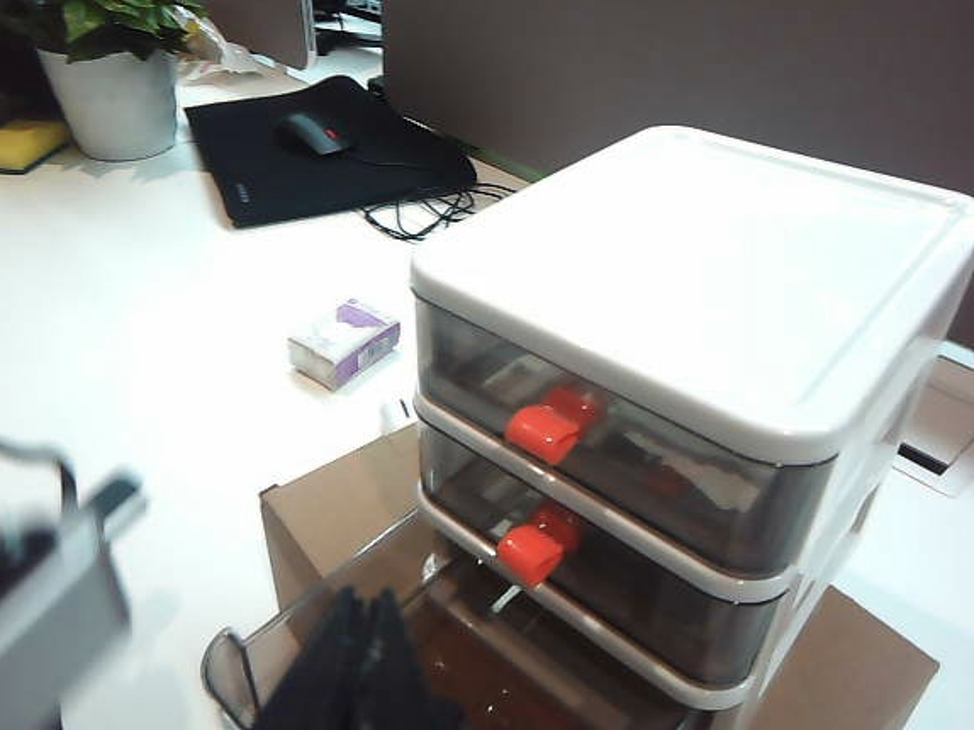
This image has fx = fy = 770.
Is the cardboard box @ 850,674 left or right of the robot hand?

right

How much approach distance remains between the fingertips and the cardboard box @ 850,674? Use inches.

4.7

